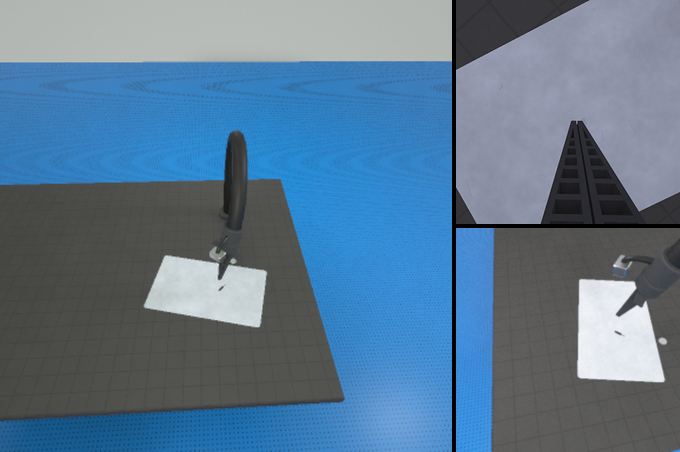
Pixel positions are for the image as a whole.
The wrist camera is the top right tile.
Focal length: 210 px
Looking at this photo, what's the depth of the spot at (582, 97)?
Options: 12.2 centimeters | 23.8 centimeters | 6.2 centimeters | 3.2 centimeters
23.8 centimeters

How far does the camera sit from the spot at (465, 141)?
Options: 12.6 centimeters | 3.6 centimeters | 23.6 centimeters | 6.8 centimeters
23.6 centimeters

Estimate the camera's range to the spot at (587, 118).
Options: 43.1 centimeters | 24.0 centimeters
24.0 centimeters

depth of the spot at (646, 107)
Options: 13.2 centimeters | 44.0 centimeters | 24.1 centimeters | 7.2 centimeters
24.1 centimeters

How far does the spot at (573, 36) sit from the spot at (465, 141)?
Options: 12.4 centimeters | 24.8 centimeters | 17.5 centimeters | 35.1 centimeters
17.5 centimeters

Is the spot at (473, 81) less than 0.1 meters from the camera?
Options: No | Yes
No

